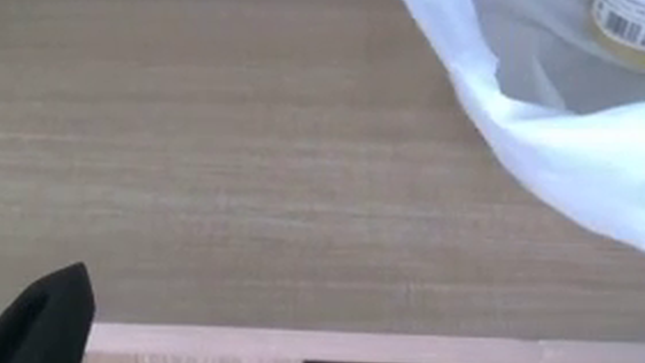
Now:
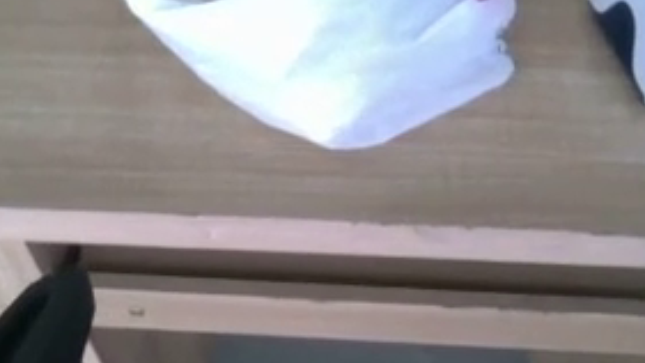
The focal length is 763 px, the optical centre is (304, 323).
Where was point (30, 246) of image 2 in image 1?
out of view
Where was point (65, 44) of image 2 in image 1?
[327, 129]
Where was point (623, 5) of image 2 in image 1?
out of view
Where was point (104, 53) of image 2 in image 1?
[374, 140]
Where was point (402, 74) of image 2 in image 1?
out of view
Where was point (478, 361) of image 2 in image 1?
out of view
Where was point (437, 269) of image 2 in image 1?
out of view
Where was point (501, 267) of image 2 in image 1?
out of view
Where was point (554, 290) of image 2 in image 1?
out of view
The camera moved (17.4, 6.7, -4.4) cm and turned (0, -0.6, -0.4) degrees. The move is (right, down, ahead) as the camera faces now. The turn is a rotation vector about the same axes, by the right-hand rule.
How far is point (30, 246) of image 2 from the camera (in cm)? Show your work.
Match in image 1: out of view, so can't triangulate
Estimated depth ≈ 47.0 cm
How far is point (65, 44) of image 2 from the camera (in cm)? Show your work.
Match in image 1: (327, 129)
Lens distortion: small
Without the rotation = (327, 129) rotated by (0, 0.6, 0.4) degrees = (336, 129)
Shift in x = 336 - 65 = 271 px
Pixels from centre = 336 - 304 = 32 px
Depth = (focal length · move right - pixels from centre · move ahead) / shift = (763 · 17.4 - 32 · (-4.4)) / 271 = (13276.2 - (-140.8)) / 271 = 13417 / 271 = 49.5 cm
